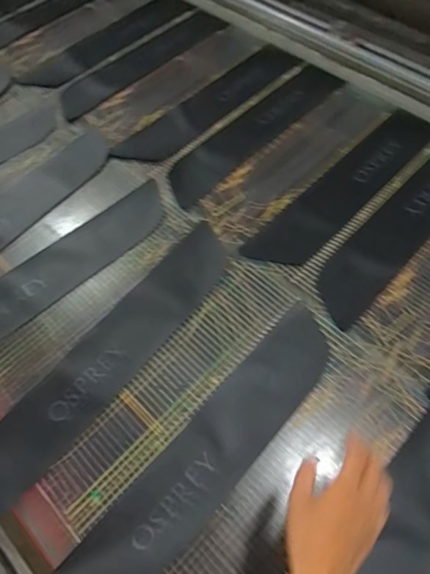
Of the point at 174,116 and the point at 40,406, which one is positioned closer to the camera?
the point at 40,406

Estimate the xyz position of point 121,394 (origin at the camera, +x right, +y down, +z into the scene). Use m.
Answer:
(-0.145, 0.167, 0.686)

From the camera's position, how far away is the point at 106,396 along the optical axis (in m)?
0.694

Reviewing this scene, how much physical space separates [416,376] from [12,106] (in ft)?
3.445

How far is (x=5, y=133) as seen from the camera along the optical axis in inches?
38.37

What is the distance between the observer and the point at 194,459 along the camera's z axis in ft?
2.096

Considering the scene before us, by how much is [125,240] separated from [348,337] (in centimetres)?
44.1

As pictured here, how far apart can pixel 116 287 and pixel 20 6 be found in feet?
3.331

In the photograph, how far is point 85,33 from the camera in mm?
1242

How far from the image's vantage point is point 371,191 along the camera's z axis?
90.6 cm

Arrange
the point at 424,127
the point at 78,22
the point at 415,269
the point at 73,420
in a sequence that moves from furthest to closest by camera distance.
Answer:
the point at 78,22
the point at 424,127
the point at 415,269
the point at 73,420

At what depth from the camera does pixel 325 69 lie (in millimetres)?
1121

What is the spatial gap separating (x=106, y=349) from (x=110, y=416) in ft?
0.361

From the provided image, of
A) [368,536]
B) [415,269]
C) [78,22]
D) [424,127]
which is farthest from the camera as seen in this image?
[78,22]

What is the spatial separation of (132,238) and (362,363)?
46.9 centimetres

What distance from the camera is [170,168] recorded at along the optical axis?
0.949 m

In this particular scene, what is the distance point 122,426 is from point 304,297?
36.9cm

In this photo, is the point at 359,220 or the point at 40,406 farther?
the point at 359,220

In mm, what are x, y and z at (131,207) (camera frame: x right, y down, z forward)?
(-167, -159, 884)

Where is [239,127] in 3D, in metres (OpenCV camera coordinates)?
(0.057, -0.367, 1.015)

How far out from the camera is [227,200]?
0.895m

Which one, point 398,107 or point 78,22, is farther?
point 78,22

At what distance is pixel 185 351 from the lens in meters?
0.722
